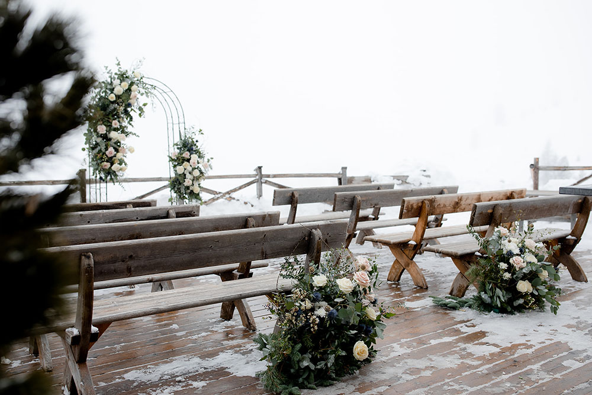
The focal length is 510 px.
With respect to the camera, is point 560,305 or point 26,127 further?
point 560,305

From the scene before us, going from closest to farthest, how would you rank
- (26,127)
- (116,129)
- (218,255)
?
(26,127)
(218,255)
(116,129)

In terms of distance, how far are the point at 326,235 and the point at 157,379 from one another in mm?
1211

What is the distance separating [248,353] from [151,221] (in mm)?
987

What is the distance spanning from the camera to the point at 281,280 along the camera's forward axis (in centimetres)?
311

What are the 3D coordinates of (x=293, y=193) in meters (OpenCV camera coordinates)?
(-0.02, -0.04, 5.39)

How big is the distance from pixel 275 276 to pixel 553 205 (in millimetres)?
2674

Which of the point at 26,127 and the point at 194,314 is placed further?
the point at 194,314

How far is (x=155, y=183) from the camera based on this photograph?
16062 millimetres

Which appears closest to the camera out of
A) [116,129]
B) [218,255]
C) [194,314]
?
[218,255]

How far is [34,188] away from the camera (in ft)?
1.69

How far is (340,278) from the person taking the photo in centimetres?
282

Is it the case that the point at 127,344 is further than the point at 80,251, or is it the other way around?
the point at 127,344

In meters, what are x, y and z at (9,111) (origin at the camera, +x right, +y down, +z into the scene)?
(-0.29, -0.09, 0.51)

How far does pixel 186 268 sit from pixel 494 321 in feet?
7.17

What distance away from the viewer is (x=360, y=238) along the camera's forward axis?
22.0 feet

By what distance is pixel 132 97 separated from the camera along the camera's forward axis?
240 inches

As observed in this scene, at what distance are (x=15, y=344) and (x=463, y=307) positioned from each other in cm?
374

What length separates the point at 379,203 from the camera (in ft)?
17.3

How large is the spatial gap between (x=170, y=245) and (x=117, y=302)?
0.59 meters

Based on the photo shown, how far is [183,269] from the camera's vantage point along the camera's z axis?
2.54 meters

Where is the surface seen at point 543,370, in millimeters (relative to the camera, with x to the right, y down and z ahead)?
(1305, 913, 2701)

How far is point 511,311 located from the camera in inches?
145
